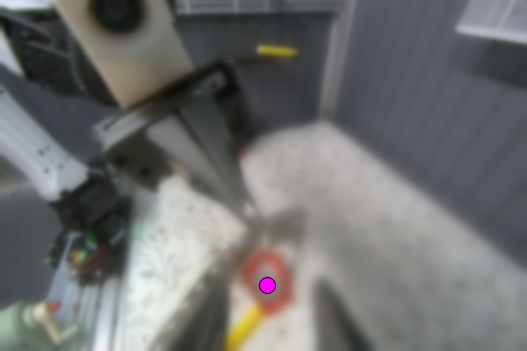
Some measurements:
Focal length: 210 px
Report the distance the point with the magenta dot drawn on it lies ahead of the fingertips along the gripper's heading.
1.2 centimetres
